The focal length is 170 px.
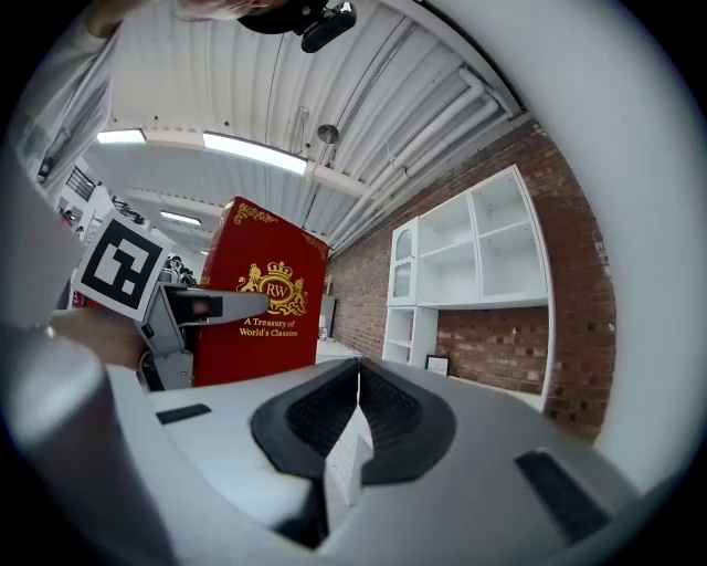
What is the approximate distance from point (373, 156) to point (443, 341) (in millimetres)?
1952

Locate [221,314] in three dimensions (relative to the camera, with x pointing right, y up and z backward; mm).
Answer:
(-118, -31, -121)

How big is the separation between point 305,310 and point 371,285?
1.960m

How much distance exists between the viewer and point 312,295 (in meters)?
0.233

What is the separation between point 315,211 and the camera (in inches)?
113.62

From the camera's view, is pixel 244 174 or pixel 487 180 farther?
pixel 244 174

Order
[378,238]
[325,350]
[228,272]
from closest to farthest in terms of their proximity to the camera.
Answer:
[228,272] < [325,350] < [378,238]

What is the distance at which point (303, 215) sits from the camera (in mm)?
2996

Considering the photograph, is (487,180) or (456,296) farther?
(456,296)

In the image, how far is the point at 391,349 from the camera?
1155mm

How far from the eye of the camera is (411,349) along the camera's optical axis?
0.932 metres

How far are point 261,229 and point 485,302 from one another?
815 millimetres

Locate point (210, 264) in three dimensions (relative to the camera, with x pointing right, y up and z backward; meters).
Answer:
(-0.142, 0.014, -0.131)

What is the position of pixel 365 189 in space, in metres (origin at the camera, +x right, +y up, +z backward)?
(0.109, 1.189, -2.060)

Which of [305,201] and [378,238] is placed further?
[305,201]

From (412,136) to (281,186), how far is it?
197.4cm

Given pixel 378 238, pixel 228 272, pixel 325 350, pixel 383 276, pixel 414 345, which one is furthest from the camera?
pixel 378 238

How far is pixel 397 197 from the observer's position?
1771 mm

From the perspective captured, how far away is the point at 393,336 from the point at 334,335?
2.028m

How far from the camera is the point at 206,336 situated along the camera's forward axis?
0.117 meters

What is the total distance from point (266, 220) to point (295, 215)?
327.9 cm

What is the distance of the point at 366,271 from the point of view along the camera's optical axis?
7.857 feet

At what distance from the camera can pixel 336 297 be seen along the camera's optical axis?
131.68 inches
